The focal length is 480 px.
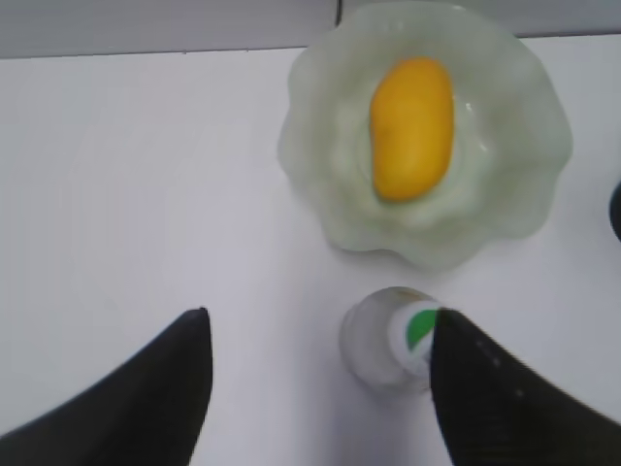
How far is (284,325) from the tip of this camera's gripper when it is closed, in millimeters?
250

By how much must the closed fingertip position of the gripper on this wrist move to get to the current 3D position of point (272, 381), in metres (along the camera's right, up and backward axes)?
(-0.031, -0.090, -0.234)

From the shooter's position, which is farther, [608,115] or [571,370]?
[608,115]

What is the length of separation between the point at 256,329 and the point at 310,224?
91 millimetres

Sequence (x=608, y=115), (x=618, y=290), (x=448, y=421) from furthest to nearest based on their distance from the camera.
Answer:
1. (x=608, y=115)
2. (x=618, y=290)
3. (x=448, y=421)

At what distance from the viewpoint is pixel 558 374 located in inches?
14.16

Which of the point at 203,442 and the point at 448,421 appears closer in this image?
the point at 448,421

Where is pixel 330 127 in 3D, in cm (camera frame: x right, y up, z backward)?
(1.6, 7.3, -39.3)

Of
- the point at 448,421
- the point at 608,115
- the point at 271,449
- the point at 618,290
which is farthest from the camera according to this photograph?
the point at 608,115

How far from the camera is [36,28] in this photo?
0.375 metres

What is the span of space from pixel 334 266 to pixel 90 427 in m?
0.310

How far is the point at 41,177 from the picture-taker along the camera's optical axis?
1.273ft

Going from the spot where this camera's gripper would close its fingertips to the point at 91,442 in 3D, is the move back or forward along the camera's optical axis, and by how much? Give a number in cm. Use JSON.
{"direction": "back", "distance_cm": 5.5}

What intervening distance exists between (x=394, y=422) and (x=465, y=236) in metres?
0.145

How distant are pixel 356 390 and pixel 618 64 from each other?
360mm

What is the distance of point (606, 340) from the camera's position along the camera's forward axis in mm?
366

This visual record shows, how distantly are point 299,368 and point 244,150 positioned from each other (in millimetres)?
179

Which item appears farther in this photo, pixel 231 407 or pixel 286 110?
pixel 286 110

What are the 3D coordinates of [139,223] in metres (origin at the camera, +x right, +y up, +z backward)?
(-0.136, -0.006, -0.381)

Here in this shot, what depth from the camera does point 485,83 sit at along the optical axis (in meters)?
0.388

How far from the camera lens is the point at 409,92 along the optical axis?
358 millimetres

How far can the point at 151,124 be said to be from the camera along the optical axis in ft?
1.315

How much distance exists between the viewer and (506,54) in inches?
14.47

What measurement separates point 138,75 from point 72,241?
0.491 feet

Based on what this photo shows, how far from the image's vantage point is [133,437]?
0.074 metres

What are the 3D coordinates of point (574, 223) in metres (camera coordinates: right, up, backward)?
(0.213, -0.006, -0.388)

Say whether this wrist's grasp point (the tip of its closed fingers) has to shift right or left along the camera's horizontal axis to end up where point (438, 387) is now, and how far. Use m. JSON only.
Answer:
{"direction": "right", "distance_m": 0.028}
